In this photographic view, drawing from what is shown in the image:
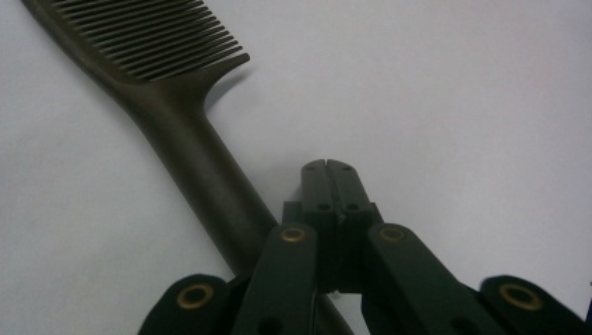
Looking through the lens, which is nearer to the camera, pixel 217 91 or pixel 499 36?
pixel 217 91

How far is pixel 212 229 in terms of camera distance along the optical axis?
8.1 centimetres

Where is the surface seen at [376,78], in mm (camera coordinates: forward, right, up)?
(140, 37, 41)

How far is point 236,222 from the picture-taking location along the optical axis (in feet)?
0.262

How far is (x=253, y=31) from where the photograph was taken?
0.126m

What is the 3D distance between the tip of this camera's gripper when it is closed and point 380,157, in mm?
33

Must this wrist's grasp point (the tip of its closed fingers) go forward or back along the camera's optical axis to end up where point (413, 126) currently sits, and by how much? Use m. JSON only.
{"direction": "forward", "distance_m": 0.025}

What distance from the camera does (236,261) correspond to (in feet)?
0.260

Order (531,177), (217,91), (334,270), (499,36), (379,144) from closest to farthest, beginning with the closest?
(334,270), (217,91), (379,144), (531,177), (499,36)

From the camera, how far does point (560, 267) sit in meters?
0.144

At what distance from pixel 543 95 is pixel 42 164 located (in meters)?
0.241

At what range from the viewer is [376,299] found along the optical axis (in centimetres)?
7.1

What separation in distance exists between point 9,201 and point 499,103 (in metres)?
0.210

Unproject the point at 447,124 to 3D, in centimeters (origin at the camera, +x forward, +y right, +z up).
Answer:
(14.6, 7.3, 2.1)

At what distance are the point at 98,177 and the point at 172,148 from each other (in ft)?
0.094

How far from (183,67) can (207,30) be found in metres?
0.017

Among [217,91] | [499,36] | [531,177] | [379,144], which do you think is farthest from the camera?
[499,36]

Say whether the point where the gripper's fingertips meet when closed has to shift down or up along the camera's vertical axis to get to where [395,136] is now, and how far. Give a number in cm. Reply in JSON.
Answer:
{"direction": "up", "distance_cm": 2.1}

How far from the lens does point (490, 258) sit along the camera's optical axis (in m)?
0.133

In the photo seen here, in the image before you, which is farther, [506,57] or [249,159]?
[506,57]

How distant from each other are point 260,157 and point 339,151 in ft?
0.109

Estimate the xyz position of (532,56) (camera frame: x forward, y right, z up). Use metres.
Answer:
(0.182, 0.143, 0.068)

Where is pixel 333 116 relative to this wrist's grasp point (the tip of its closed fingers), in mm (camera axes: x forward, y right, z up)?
(14, 6, 29)

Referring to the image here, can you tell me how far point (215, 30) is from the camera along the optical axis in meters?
0.098

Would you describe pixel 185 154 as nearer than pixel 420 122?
Yes

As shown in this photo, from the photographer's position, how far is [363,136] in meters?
0.129

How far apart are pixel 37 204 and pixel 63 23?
0.060 m
